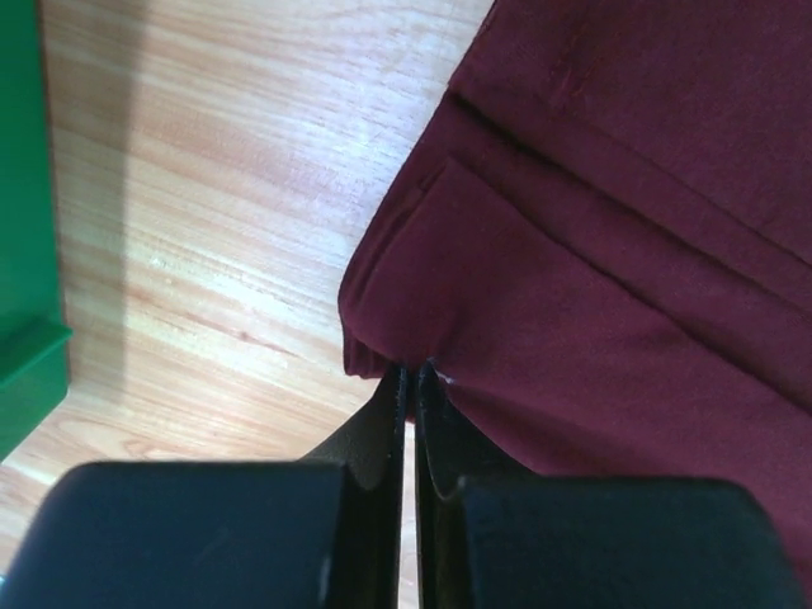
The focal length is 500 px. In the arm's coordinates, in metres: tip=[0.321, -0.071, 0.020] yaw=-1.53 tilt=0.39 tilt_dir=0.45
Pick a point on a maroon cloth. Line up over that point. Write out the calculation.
Maroon cloth: pixel (588, 240)
Where the gripper would land: (415, 360)
Gap right in the image ≈ 0.045 m
Gap up in the image ≈ 0.044 m
Image right, in the arm's axes = (cos(yaw), sin(yaw)) = (cos(-1.53), sin(-1.53)) = (0.041, -0.999)
Image up, in the arm's axes = (-sin(yaw), cos(yaw)) = (0.999, 0.041)
Move = gap right × image right + gap up × image up = 0.045 × (0.041, -0.999) + 0.044 × (0.999, 0.041) = (0.046, -0.043) m
Goal = tip + move = (0.321, -0.071) + (0.046, -0.043) = (0.367, -0.114) m
Distance to move = √(0.046² + (-0.043)²) = 0.063 m
Lined up to begin with (within 0.02 m)? 0.063 ≥ 0.02, so no
